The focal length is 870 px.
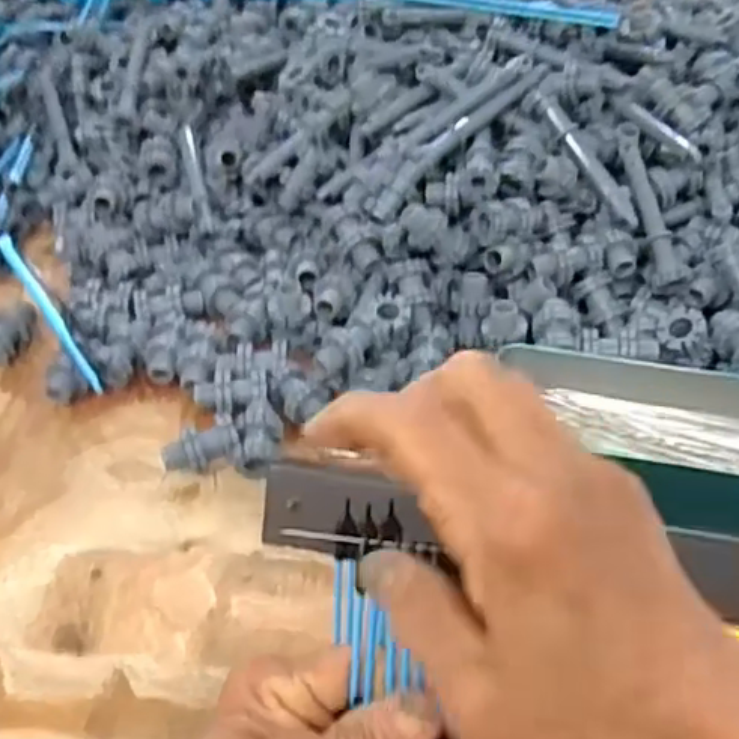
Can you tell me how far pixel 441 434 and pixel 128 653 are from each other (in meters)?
0.216

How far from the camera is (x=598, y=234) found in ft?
1.601

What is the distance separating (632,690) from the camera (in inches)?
7.79

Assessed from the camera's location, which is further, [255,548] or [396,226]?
[396,226]

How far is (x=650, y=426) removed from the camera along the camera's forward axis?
0.443 metres

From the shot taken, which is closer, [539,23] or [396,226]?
[396,226]

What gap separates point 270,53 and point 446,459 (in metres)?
0.449

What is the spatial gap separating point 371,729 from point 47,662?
0.168 metres

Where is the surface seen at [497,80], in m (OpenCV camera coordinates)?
(0.075, -0.169, 0.511)

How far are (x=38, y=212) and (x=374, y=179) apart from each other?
9.02 inches

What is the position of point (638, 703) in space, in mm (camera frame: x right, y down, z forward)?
(62, 77, 197)

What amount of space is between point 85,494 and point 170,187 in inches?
8.87

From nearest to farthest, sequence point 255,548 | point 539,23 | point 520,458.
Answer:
1. point 520,458
2. point 255,548
3. point 539,23

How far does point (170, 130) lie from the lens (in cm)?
58.7

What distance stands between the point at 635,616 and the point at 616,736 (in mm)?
28

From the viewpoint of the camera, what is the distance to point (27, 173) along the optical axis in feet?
1.930

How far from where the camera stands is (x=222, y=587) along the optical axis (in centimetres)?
39.0

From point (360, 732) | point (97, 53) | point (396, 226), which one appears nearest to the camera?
point (360, 732)

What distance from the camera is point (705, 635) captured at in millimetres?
214

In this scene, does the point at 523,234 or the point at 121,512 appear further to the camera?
the point at 523,234

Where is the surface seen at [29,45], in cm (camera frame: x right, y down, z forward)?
(-26.3, -25.0, 68.4)

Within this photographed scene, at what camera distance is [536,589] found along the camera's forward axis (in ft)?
0.659

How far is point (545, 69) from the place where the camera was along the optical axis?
0.518 m
